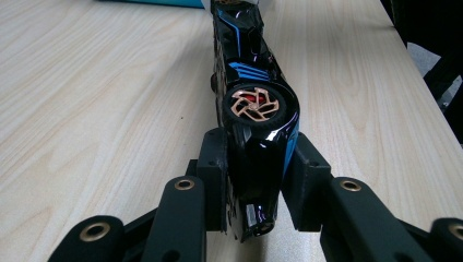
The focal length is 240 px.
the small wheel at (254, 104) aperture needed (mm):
18
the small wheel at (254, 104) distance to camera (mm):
69
